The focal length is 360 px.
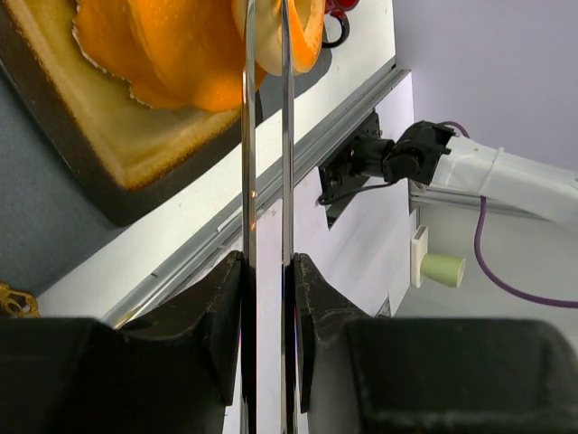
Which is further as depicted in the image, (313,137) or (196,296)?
(313,137)

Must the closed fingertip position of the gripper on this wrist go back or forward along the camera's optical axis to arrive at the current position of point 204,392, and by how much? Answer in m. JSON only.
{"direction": "back", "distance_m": 0.072}

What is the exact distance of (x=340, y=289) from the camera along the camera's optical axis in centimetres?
67.3

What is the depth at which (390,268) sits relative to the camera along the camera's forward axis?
0.90m

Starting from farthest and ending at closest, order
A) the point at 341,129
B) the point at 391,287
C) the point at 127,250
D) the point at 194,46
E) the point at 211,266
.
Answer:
the point at 391,287, the point at 341,129, the point at 211,266, the point at 127,250, the point at 194,46

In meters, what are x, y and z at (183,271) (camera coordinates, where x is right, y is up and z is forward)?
(-0.100, -0.052, 0.361)

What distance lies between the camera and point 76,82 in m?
0.24

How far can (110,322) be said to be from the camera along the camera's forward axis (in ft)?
1.00

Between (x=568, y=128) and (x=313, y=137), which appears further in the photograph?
(x=568, y=128)

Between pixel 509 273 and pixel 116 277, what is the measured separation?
94.4 cm

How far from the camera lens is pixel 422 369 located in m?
0.03

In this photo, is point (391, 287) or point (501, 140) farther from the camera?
point (391, 287)

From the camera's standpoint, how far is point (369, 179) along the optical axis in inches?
25.67

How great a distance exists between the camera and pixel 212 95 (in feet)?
0.77

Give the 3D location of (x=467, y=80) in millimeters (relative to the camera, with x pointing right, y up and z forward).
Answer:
(367, 276, 696)

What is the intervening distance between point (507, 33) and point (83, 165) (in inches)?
28.17

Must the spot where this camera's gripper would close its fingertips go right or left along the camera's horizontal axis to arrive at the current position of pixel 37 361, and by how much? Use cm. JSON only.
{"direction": "left", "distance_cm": 1.7}

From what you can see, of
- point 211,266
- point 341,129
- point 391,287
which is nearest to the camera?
point 211,266

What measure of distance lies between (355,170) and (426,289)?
0.65 metres

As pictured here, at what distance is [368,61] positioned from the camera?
589 millimetres

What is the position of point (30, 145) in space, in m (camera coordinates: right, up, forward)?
(-0.163, 0.049, 0.227)

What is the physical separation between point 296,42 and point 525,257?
2.912 ft

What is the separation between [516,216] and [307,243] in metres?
0.57

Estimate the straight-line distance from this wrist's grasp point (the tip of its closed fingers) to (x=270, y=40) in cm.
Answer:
12.6

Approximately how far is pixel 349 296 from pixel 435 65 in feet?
1.62

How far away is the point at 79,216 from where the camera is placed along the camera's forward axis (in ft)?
0.86

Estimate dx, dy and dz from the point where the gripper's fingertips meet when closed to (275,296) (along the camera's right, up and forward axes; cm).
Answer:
(-0.3, -8.8, 34.2)
